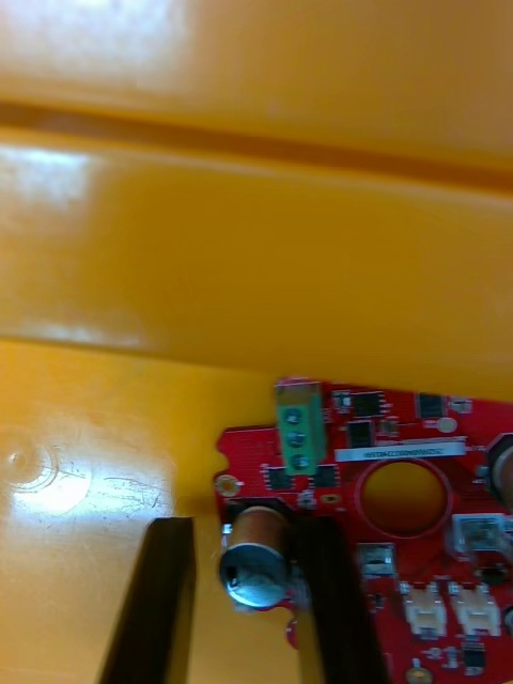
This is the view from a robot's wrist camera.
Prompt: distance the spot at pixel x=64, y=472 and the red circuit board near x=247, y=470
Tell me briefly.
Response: ~4.9 centimeters

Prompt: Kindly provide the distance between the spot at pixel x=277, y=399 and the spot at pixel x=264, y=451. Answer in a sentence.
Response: I get 1.7 centimeters.

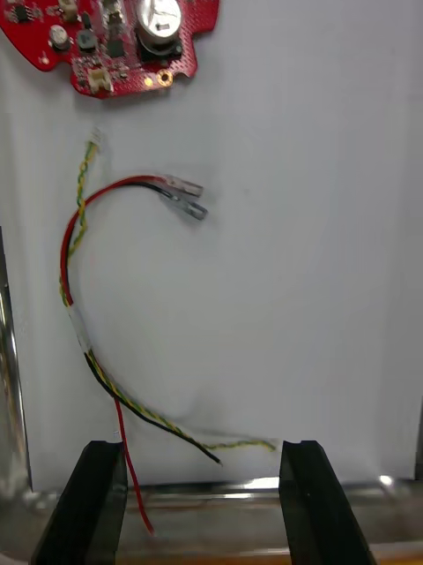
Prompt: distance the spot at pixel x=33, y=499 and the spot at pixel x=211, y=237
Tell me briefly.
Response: ~16.8 centimeters

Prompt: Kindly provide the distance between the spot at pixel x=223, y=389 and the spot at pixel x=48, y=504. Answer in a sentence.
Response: I get 11.4 centimeters.

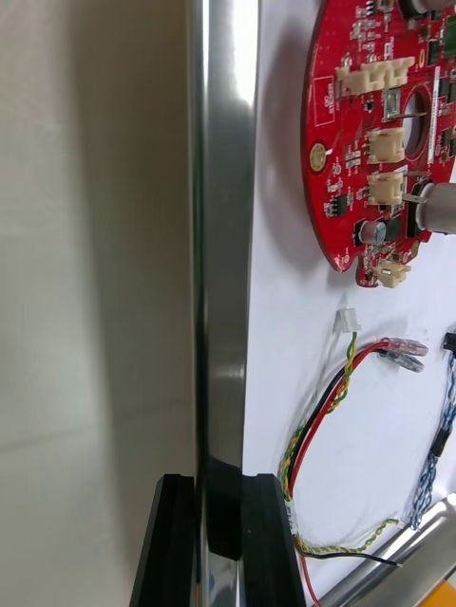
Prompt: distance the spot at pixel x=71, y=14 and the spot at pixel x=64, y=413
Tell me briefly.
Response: ~11.4 centimeters

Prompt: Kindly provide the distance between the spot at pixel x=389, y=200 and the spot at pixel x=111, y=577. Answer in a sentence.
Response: I get 19.6 centimeters.

